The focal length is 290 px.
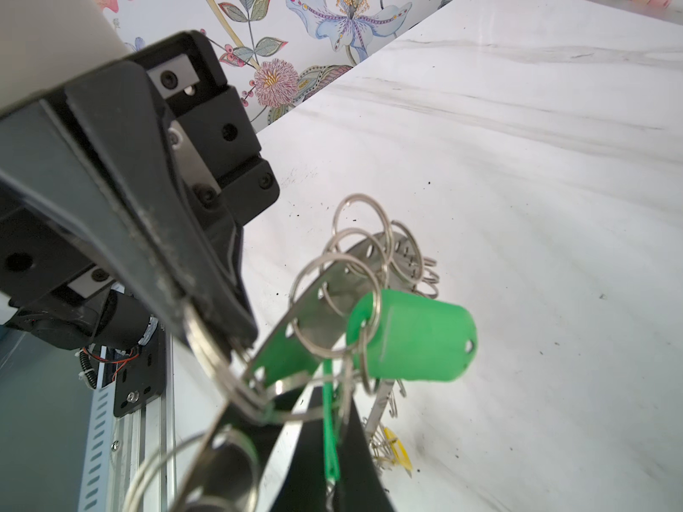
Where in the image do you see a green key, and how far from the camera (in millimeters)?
[328,426], 77 millimeters

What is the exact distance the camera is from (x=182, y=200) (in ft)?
0.198

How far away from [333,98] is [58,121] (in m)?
0.492

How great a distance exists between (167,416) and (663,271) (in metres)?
0.488

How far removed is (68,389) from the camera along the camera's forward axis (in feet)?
1.309

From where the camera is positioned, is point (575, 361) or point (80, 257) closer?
point (80, 257)

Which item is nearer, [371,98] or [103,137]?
[103,137]

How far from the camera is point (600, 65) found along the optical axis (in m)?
0.340

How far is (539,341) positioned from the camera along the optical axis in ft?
0.802

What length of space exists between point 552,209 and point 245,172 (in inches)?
11.70

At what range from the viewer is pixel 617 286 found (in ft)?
0.797

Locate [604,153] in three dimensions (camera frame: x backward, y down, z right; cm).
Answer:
(-29.3, -9.6, 26.1)

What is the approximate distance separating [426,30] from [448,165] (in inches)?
11.78

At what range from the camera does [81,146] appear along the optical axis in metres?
0.063

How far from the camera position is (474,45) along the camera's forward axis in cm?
43.1

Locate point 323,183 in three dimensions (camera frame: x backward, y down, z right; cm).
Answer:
(-40.9, -9.9, -2.7)

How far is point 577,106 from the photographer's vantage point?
32.6cm
